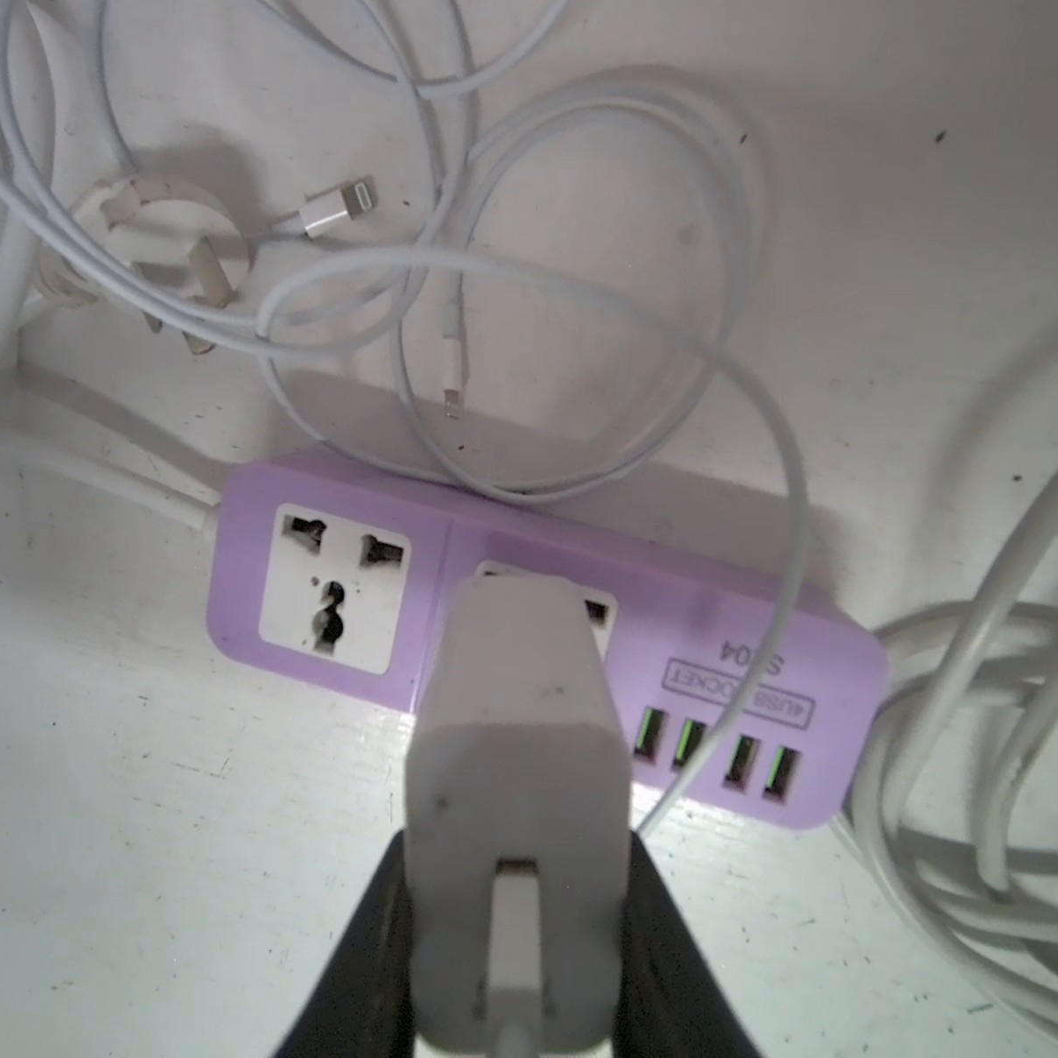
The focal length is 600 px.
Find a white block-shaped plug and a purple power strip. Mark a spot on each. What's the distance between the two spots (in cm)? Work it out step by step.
White block-shaped plug: pixel (516, 755), depth ≈ 7.2 cm
Purple power strip: pixel (692, 619), depth ≈ 13.4 cm
Difference in the image plane ≈ 4.0 cm
Depth difference = 13.4 − 7.2 = 6.2 cm
Distance = √(difference in the image plane² + depth difference²) = √(4.0² + 6.2²) = 7.4 cm
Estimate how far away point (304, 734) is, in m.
0.184
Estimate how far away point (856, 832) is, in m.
0.160
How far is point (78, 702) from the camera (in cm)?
19.1
